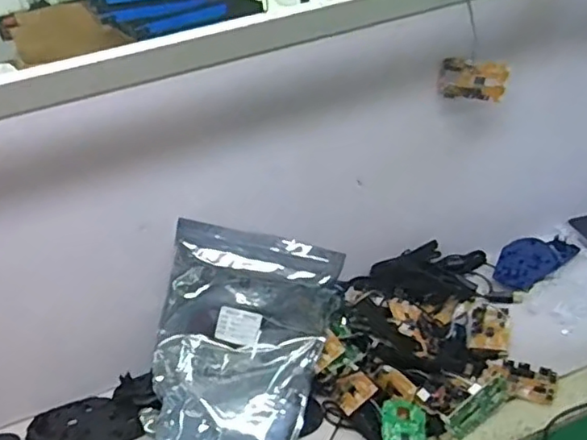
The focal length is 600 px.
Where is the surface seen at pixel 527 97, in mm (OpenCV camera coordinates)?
(325, -170, 834)

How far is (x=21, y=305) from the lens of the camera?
2.374 ft

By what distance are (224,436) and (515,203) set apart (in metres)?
0.549

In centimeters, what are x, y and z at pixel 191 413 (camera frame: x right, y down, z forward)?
(-11.1, 21.0, 65.6)

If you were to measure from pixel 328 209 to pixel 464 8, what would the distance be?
11.34 inches

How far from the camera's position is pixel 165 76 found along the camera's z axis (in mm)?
620

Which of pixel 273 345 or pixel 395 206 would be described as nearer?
pixel 273 345

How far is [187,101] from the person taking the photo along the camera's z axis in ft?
2.095

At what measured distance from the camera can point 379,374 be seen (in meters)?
0.690

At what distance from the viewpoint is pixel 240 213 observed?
2.362 ft

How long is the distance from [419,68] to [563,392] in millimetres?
405

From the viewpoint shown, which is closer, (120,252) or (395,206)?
(120,252)

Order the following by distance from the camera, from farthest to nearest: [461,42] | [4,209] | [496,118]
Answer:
[496,118] → [461,42] → [4,209]

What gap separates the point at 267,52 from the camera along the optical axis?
64.8 cm

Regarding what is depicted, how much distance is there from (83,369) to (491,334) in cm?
51.7

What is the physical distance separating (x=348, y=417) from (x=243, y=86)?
1.252 ft

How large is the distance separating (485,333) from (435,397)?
0.151m

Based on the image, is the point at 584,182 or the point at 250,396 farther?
the point at 584,182

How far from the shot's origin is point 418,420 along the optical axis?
64.1cm

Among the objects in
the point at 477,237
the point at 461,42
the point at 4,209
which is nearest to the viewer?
the point at 4,209

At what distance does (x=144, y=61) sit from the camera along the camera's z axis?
0.606 m

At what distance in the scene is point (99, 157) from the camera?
0.641 metres

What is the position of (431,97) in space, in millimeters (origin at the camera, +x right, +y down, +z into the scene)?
(172, -153, 750)
